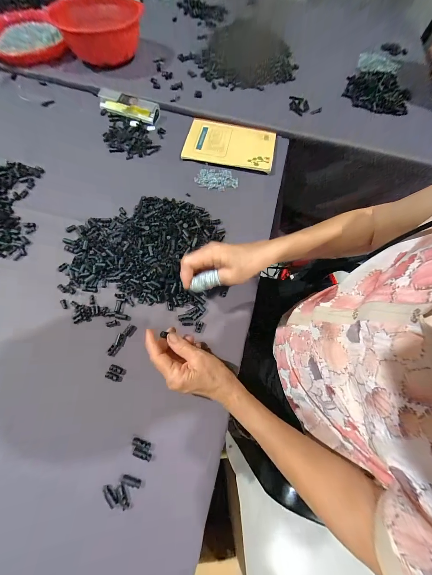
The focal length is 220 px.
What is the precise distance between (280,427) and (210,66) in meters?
0.901

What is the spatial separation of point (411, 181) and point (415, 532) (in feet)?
2.265

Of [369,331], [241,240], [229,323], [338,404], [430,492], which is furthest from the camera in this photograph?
[241,240]

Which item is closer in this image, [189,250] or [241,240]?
[189,250]

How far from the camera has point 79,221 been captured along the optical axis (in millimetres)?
440

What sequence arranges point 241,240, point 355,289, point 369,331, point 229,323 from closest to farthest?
point 369,331, point 355,289, point 229,323, point 241,240

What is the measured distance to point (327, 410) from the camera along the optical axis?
0.292m

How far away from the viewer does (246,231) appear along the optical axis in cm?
59.0

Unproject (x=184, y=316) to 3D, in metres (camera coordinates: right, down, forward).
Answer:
(-0.051, 0.047, 0.356)

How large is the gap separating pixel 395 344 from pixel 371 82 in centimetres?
82.0

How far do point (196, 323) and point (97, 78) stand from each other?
0.761 metres

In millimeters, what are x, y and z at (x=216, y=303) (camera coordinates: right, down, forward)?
(0, 28, 371)

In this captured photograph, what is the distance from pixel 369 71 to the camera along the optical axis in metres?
0.657

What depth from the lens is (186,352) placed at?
284 mm

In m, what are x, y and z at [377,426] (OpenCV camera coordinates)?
(0.150, 0.130, 0.203)

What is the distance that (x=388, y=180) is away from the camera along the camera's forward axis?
0.567 m

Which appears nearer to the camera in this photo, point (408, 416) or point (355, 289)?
point (408, 416)

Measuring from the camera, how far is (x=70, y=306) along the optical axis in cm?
36.1

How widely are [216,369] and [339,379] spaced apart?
15.0 cm

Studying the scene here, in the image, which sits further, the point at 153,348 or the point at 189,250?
the point at 189,250

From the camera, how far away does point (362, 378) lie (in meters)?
0.225

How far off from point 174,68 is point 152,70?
7.6cm

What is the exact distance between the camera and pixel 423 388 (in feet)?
0.540
